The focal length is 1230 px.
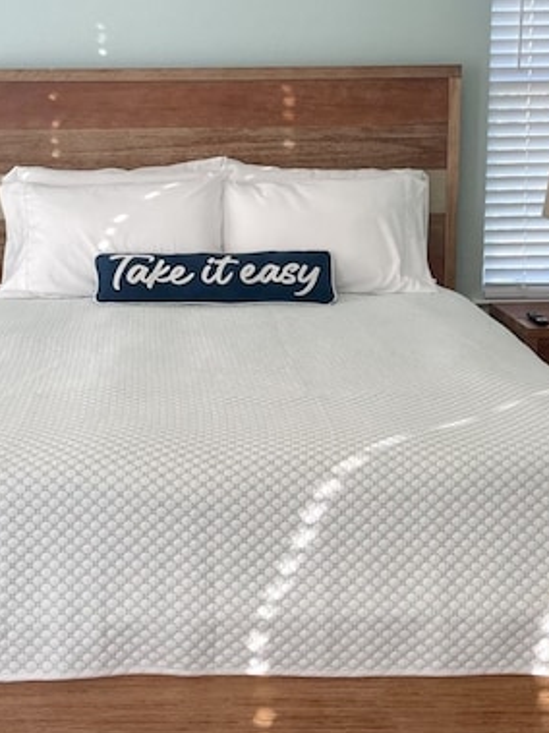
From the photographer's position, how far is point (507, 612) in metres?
2.17

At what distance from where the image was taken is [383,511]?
2167 mm

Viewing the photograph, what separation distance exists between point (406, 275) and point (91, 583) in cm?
181

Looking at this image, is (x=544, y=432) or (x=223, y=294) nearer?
(x=544, y=432)

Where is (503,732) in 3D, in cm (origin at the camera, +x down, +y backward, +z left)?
(65, -223, -41)

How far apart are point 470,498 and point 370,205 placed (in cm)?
164

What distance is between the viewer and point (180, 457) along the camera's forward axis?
2190 mm

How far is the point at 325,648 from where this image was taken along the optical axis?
2152 millimetres

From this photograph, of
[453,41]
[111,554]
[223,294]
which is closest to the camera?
[111,554]

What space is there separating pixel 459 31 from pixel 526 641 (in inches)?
96.9

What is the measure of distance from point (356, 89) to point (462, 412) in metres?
1.84

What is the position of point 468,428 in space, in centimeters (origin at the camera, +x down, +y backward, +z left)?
(11, -231, -36)

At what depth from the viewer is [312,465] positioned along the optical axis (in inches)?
86.1

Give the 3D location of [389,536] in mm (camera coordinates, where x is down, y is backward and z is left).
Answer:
(297, -2167, -201)

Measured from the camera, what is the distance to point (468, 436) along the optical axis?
2.28m

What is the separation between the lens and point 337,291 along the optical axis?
3.60 m

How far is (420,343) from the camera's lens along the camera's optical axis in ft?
9.69

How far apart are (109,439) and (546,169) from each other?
95.9 inches

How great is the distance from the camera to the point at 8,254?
374cm

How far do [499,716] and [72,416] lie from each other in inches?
37.7

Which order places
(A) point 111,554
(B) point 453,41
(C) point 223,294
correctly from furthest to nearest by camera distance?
(B) point 453,41 → (C) point 223,294 → (A) point 111,554

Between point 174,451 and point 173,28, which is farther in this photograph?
point 173,28

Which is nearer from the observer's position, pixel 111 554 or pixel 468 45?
pixel 111 554
